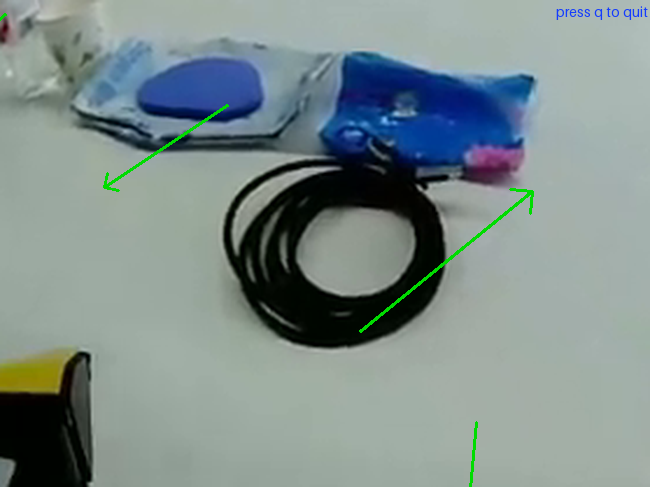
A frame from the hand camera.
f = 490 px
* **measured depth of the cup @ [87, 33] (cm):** 36.6
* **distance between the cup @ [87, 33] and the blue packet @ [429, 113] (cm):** 30.0
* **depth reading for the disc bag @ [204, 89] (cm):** 35.9
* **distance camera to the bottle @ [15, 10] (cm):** 35.3
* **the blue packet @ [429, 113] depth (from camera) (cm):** 31.1
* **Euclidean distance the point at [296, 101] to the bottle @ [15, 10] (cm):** 29.4
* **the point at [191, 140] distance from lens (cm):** 33.1
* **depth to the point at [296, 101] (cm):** 32.7
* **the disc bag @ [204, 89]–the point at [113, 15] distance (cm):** 30.9
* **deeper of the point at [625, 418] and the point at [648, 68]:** point at [648, 68]
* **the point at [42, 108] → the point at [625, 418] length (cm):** 49.8
